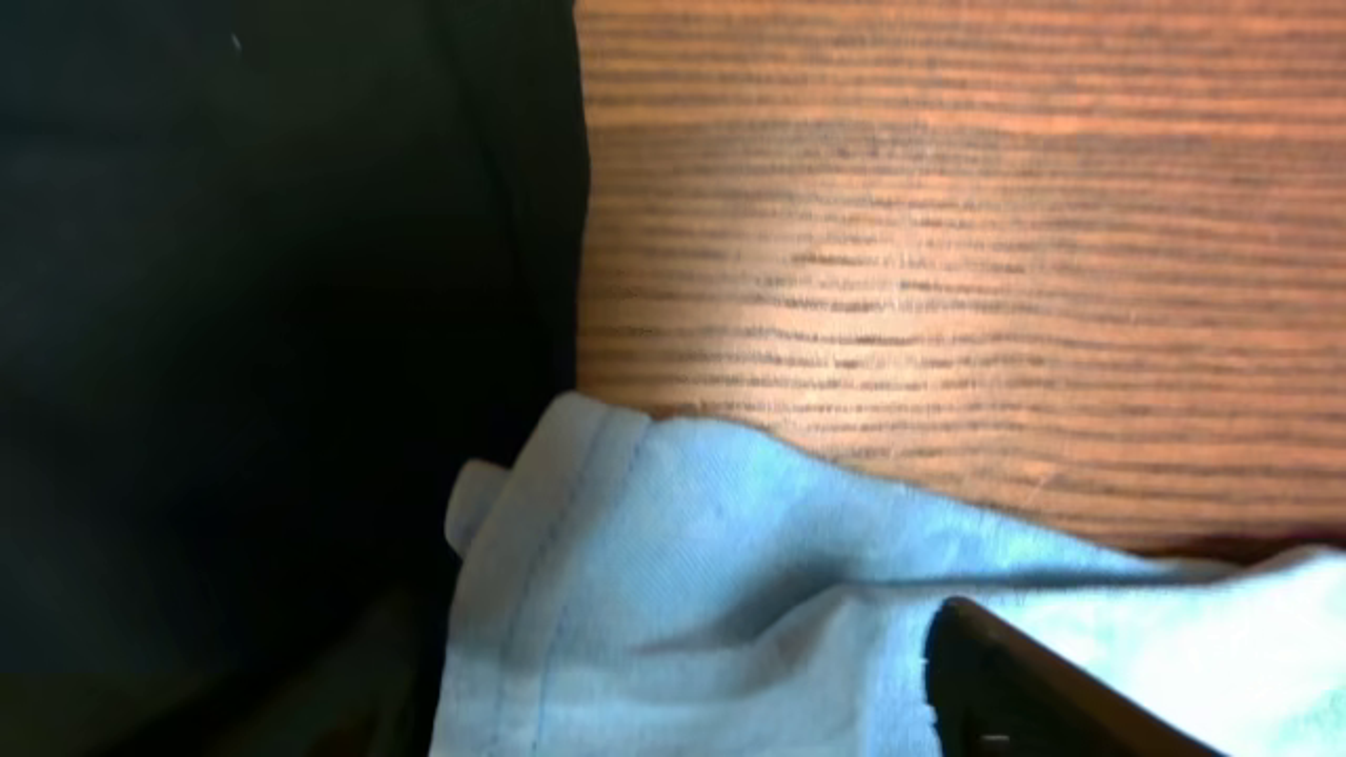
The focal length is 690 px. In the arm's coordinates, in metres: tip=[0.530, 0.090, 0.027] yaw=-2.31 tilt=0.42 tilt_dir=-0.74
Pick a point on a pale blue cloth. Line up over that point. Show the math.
Pale blue cloth: pixel (707, 579)
Going straight down, the gripper lands at: (669, 587)
Error right in the image: about 0.006 m
Error up in the image: about 0.000 m
Image right, in the arm's axes = (cos(yaw), sin(yaw)) = (cos(-2.31), sin(-2.31)) = (-0.674, -0.739)
Image up, in the arm's axes = (-sin(yaw), cos(yaw)) = (0.739, -0.674)
Move = error right * image right + error up * image up = 0.006 * (-0.674, -0.739) + 0.000 * (0.739, -0.674) = (-0.004, -0.004) m
Target = tip + move = (0.530, 0.090) + (-0.004, -0.004) = (0.526, 0.086) m
Distance to move = sqrt((-0.004)^2 + (-0.004)^2) = 0.006 m
Lined up before the move (within 0.02 m)? 0.006 < 0.02, so yes
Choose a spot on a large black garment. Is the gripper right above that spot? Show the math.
Large black garment: pixel (297, 165)
Going straight down, the gripper lands at: (669, 587)
Error right in the image: about -0.063 m
Error up in the image: about 0.067 m
Image right, in the arm's axes = (cos(yaw), sin(yaw)) = (cos(-2.31), sin(-2.31)) = (-0.674, -0.739)
Image up, in the arm's axes = (-sin(yaw), cos(yaw)) = (0.739, -0.674)
Move = error right * image right + error up * image up = -0.063 * (-0.674, -0.739) + 0.067 * (0.739, -0.674) = (0.092, 0.001) m
Target = tip + move = (0.530, 0.090) + (0.092, 0.001) = (0.622, 0.091) m
Distance to move = sqrt(0.092^2 + 0.001^2) = 0.092 m
Lined up (within 0.02 m)? 0.092 >= 0.02, so no
